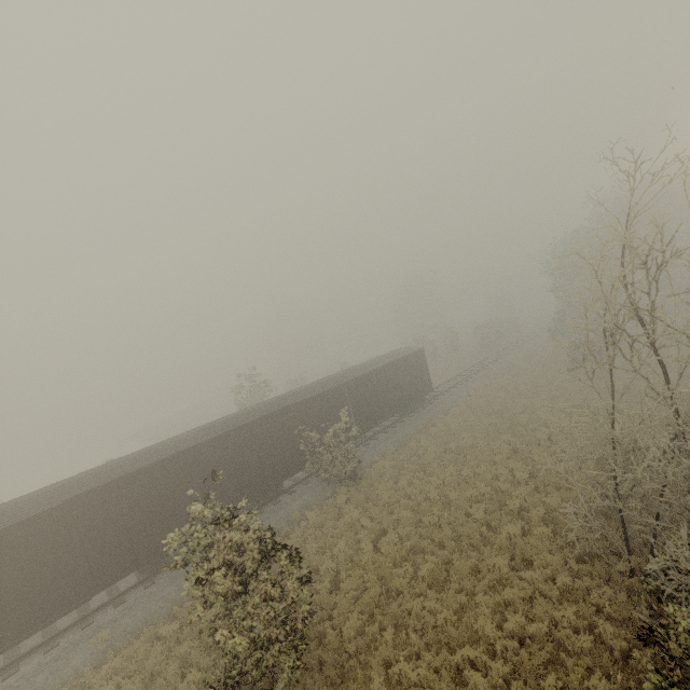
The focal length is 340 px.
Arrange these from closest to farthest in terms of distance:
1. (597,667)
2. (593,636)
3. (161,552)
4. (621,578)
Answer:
(597,667) < (593,636) < (621,578) < (161,552)

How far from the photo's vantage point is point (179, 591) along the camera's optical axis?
13.5 meters

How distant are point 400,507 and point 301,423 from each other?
22.2 feet

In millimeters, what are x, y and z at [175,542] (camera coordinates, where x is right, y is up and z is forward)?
(-3513, -4092, 7137)

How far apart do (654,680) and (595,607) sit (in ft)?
11.4

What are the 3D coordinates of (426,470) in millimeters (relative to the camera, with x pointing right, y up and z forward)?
(4369, -6741, 18516)

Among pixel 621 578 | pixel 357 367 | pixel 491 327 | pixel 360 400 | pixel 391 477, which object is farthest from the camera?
pixel 491 327

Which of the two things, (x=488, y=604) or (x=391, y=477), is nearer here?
(x=488, y=604)

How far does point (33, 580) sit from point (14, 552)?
3.83 ft

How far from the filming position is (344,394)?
2152 centimetres

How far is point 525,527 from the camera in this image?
12586 mm

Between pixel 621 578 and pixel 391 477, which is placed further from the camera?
pixel 391 477

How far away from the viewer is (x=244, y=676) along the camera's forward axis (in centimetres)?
795

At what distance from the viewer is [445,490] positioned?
16.1 m

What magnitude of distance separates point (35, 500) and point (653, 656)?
1793 centimetres

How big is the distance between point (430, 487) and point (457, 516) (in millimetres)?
2484

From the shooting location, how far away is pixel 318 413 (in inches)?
787

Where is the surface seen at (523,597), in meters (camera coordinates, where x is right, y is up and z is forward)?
(5.14, -7.28, 9.94)

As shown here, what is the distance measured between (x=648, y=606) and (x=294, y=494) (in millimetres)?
14483

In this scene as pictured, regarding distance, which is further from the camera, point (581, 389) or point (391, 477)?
point (581, 389)

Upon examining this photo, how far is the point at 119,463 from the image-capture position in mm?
14281
